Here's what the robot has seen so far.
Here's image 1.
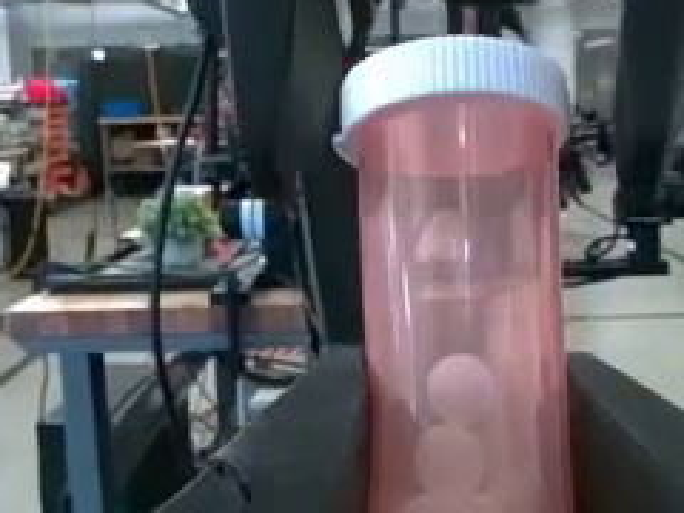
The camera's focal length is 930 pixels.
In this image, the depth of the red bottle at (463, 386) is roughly 10 centimeters.
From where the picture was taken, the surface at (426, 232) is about 10 centimeters away.
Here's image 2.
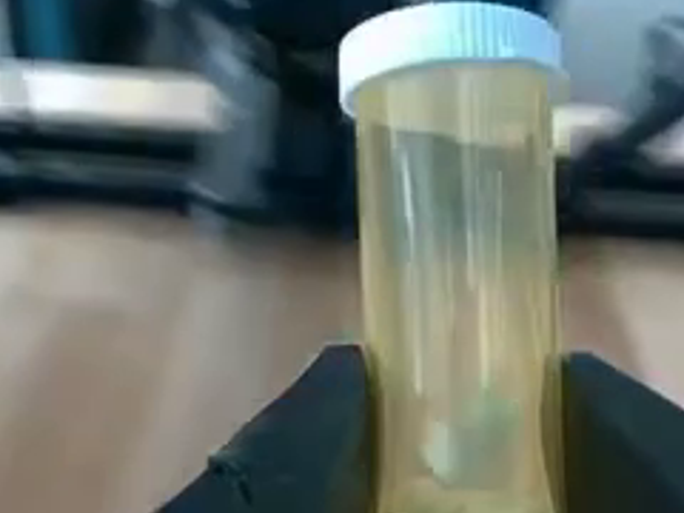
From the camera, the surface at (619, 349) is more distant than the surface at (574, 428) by 36 centimeters.
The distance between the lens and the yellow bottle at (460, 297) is 10 centimeters.
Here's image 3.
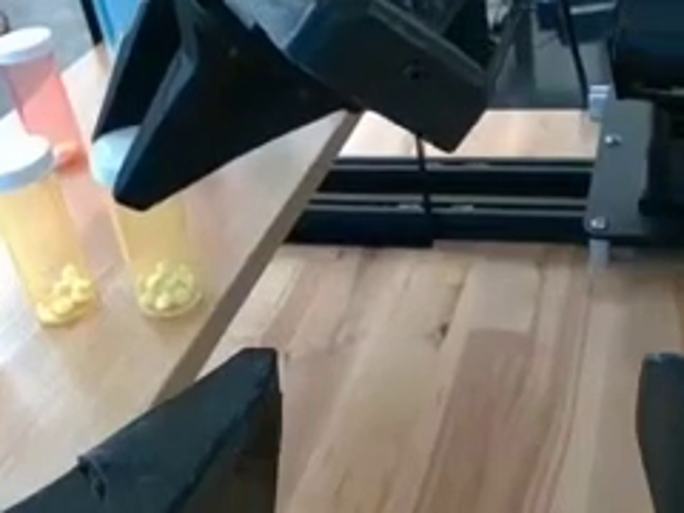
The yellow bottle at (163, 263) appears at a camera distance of 30 centimeters.
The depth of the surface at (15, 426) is 28 centimeters.
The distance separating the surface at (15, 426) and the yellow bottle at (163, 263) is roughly 7 centimeters.
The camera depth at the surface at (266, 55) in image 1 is 13 centimeters.
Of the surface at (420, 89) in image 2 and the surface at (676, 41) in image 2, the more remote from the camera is the surface at (676, 41) in image 2.
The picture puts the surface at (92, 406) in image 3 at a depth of 28 centimeters.
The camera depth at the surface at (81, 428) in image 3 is 28 centimeters.
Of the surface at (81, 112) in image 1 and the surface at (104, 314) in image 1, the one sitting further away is the surface at (81, 112) in image 1.
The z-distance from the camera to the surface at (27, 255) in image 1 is 524 centimeters.
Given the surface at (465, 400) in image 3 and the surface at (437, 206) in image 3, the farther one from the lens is the surface at (437, 206) in image 3.
